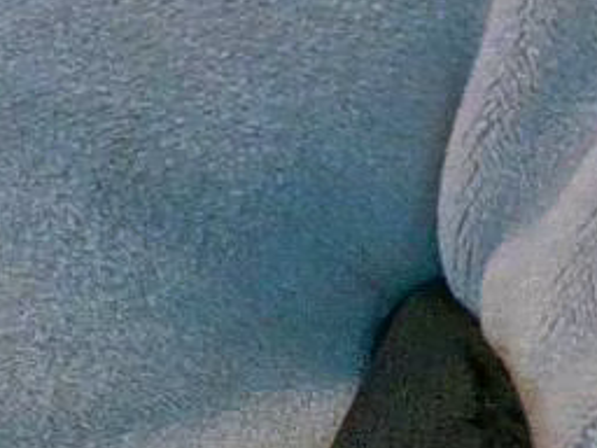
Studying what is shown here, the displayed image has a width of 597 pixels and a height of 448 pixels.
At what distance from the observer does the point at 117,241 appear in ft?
0.290

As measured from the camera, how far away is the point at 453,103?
85 millimetres

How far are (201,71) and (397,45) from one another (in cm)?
1.7

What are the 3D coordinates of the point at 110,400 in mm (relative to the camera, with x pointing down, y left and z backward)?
(16, 17, -90)

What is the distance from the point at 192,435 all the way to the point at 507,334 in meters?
0.033

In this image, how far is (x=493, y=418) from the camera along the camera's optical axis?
0.069 meters

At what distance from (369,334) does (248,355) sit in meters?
0.012

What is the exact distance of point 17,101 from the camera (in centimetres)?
8.7

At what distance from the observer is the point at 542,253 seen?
77mm

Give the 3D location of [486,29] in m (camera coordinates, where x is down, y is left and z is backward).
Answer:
(-0.017, -0.017, -0.082)

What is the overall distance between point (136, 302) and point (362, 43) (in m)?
0.031

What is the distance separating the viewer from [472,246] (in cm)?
8.3

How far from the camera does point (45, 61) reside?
86mm

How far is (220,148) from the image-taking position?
86 millimetres

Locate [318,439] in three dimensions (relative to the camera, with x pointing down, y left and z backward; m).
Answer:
(0.021, -0.002, -0.091)

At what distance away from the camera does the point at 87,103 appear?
8.6cm
